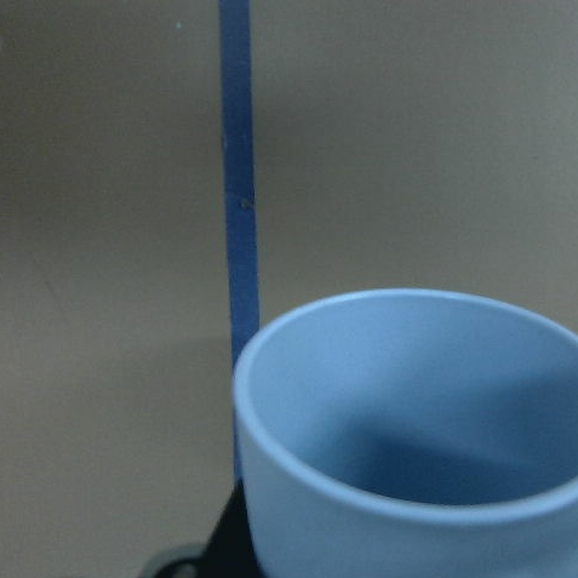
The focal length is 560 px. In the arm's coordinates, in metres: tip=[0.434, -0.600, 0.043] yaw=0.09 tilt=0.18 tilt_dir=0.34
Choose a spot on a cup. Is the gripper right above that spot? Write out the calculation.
Cup: pixel (430, 424)
Where the gripper would land: (407, 495)
Error right in the picture ≈ 0.004 m
Error up in the picture ≈ 0.024 m
Picture right, in the arm's axes = (cos(yaw), sin(yaw)) = (cos(0.09), sin(0.09)) = (0.996, 0.090)
Picture up, in the arm's axes = (-sin(yaw), cos(yaw)) = (-0.090, 0.996)
Move = error right * picture right + error up * picture up = 0.004 * (0.996, 0.090) + 0.024 * (-0.090, 0.996) = (0.002, 0.024) m
Goal = tip + move = (0.434, -0.600) + (0.002, 0.024) = (0.436, -0.576) m
Distance to move = sqrt(0.002^2 + 0.024^2) = 0.024 m
Lined up (within 0.02 m)? 0.024 >= 0.02, so no
